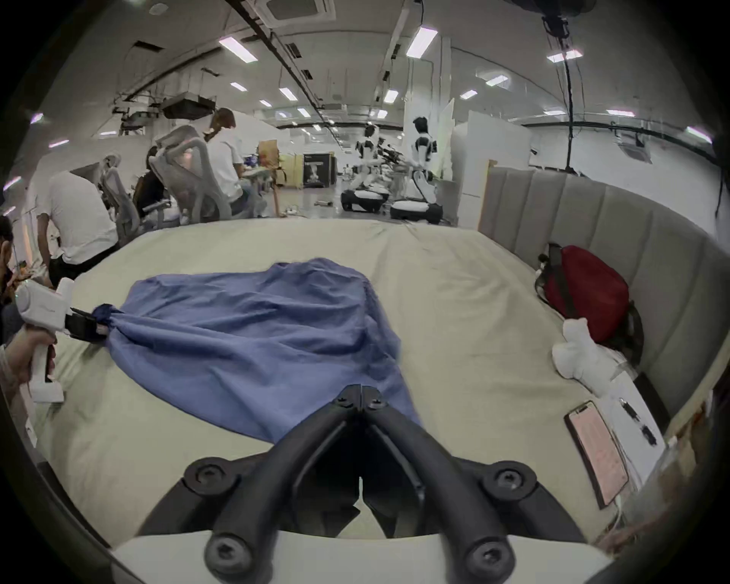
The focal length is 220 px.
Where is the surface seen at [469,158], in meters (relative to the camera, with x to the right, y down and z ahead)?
(1.362, -1.740, 2.260)

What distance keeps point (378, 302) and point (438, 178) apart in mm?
3153

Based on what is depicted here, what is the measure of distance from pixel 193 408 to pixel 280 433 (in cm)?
11.4

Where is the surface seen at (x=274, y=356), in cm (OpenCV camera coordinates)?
(-10.7, 7.5, 23.4)

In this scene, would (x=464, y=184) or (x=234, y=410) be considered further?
(x=464, y=184)

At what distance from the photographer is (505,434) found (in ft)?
0.568

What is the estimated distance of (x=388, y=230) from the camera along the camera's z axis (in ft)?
2.683

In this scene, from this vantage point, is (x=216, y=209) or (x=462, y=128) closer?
(x=216, y=209)

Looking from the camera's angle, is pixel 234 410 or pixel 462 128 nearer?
pixel 234 410

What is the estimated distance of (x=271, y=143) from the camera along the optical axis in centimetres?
144.7

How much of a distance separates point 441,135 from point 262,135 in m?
6.204

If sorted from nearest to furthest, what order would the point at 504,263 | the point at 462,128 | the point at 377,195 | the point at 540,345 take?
the point at 540,345, the point at 504,263, the point at 462,128, the point at 377,195

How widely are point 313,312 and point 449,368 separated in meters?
0.208

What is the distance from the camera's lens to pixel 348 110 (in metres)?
5.741

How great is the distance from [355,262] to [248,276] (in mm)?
252

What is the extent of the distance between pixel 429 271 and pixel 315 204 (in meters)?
4.039

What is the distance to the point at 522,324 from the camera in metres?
0.342

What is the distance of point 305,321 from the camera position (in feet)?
1.014

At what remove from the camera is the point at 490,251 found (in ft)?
2.282

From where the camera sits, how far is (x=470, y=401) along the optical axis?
0.217m

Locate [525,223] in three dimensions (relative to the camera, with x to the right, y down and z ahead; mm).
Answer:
(576, -246, 613)

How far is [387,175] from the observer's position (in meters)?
3.400

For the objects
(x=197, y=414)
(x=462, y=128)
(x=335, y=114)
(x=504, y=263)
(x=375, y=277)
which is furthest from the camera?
(x=335, y=114)
